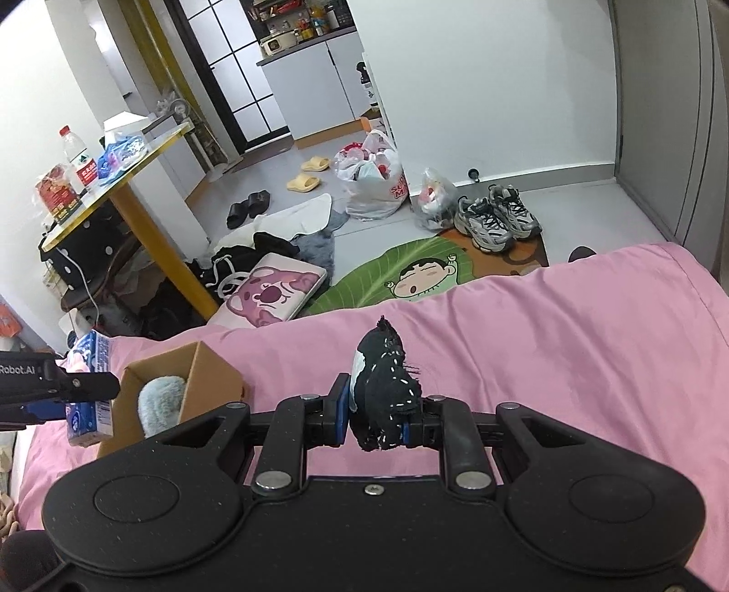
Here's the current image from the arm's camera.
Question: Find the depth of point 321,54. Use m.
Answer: 1.712

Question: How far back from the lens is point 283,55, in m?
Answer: 1.708

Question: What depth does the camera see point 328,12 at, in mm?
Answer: 1679

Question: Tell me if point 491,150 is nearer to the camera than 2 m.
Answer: yes

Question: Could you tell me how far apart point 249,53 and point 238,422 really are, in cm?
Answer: 292.7

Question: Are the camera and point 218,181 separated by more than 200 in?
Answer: no

